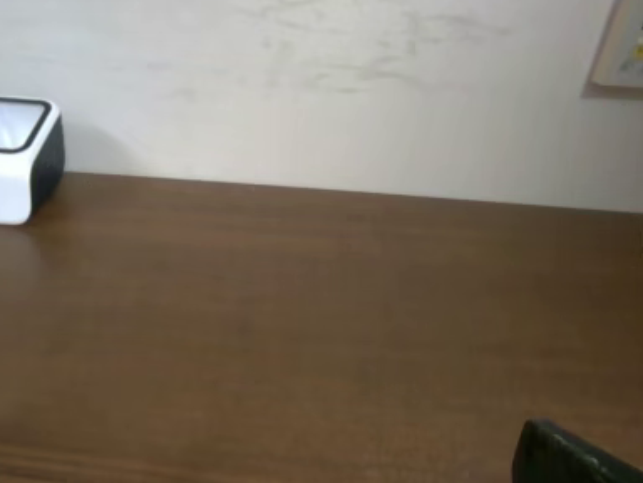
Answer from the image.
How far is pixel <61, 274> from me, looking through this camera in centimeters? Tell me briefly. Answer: I'd say 42.6 centimeters.
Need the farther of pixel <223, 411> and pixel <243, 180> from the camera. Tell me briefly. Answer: Pixel <243, 180>.
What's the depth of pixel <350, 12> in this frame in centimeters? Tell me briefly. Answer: Looks like 57.3 centimeters.
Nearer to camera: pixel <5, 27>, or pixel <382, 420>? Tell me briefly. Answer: Pixel <382, 420> is nearer.
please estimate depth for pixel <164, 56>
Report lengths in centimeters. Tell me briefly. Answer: Around 57.1 centimeters.
